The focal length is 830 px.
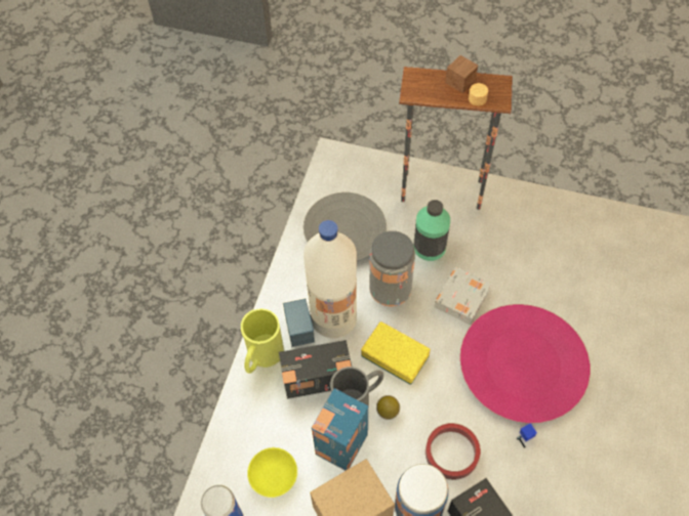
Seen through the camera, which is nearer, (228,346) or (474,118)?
(228,346)

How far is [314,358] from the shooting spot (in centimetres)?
144.7

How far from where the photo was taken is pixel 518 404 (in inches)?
57.67

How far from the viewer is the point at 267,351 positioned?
146.4cm

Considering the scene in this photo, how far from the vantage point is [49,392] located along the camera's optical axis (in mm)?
2359

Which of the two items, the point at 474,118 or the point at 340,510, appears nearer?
the point at 340,510

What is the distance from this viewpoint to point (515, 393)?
148.2 centimetres

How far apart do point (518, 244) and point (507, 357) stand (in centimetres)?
25.2

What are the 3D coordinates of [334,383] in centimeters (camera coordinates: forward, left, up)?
(142.4, 1.7, -21.6)

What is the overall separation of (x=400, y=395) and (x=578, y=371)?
0.32m

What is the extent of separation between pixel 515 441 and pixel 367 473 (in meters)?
0.29

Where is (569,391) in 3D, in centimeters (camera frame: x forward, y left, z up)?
(147.4, -40.0, -23.8)

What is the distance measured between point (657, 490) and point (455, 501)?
357mm

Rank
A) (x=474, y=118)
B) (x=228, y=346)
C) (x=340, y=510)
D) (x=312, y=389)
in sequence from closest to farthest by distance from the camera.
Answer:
1. (x=340, y=510)
2. (x=312, y=389)
3. (x=228, y=346)
4. (x=474, y=118)

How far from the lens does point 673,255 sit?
5.342ft

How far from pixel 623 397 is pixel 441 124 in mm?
1545

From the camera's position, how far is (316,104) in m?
2.90

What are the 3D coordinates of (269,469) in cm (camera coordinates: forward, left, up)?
(141.8, 12.9, -36.3)

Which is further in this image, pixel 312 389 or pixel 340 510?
pixel 312 389

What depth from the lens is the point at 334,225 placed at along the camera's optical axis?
1306mm

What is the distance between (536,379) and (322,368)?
39.0cm

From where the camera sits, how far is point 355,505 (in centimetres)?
129.5

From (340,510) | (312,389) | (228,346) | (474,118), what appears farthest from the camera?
(474,118)
